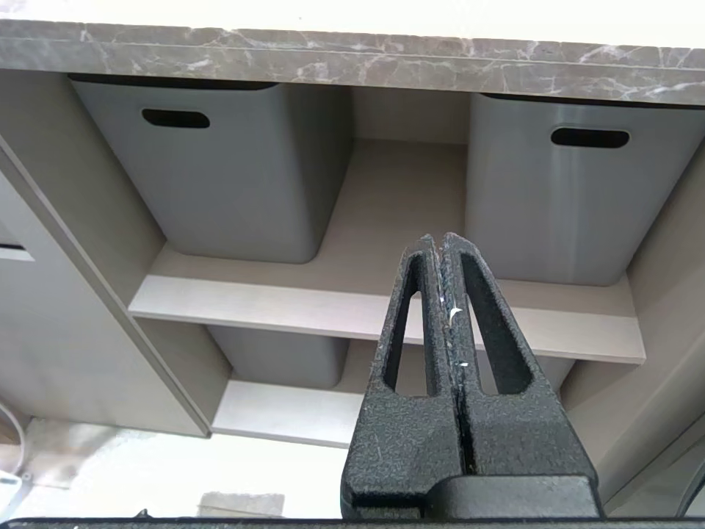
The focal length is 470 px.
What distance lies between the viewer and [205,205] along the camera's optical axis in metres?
0.65

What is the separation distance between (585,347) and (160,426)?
849 millimetres

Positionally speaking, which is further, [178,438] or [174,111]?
[178,438]

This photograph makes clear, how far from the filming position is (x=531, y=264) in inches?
24.90

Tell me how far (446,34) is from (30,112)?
1.490 ft

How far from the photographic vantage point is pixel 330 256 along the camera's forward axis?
740mm

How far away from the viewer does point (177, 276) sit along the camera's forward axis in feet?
2.41

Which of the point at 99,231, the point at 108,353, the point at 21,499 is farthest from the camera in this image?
the point at 21,499

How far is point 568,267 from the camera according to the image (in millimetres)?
623

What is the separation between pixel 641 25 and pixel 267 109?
0.37 m

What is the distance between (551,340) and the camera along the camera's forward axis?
607mm

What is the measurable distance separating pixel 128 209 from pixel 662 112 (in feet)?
2.16

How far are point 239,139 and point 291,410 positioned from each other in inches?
25.32

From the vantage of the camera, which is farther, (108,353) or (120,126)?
(108,353)

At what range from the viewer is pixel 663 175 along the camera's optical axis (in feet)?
1.58

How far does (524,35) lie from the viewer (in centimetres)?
27.5

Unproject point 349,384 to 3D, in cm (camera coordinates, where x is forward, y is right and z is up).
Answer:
(103.8, -0.7, -26.2)

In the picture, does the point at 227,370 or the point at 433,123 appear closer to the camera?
the point at 433,123

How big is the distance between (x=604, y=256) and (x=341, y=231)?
15.54 inches

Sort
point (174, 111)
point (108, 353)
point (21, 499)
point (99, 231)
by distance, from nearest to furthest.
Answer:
point (174, 111) → point (99, 231) → point (108, 353) → point (21, 499)

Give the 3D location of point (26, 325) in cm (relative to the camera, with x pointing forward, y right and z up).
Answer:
(77.6, -50.4, -9.5)

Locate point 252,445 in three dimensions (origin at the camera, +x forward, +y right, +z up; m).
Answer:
(1.010, -0.209, -0.379)

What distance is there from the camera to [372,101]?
0.88 meters
